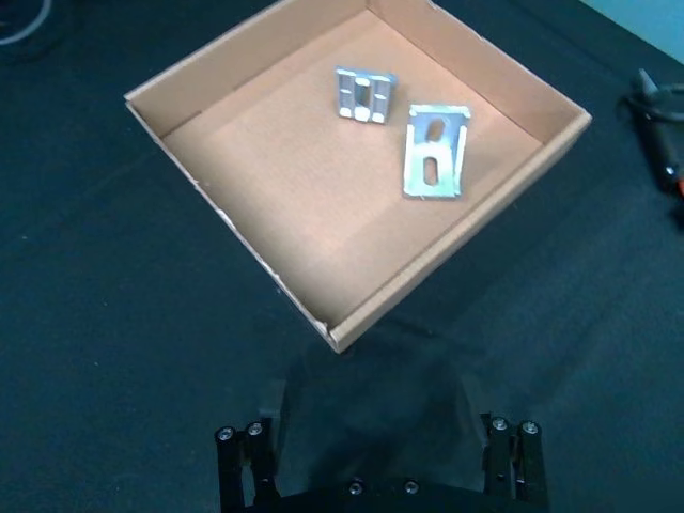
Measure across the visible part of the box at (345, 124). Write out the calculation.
Physical size: about 20.5 cm
Edges: (230, 227), (461, 22)
Size in the image = sqrt((461 - 230)^2 + (227 - 22)^2) = 309 px
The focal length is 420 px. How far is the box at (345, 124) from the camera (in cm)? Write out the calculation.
Depth = focal length * physical size / size in the image = 420 * 20.5 / 309 = 27.9 cm
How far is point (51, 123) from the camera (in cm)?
30.3
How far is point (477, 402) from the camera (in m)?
0.147
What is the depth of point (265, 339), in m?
0.241
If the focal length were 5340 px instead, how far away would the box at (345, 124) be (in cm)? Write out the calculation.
Depth = focal length * physical size / size in the image = 5340 * 20.5 / 309 = 354.3 cm
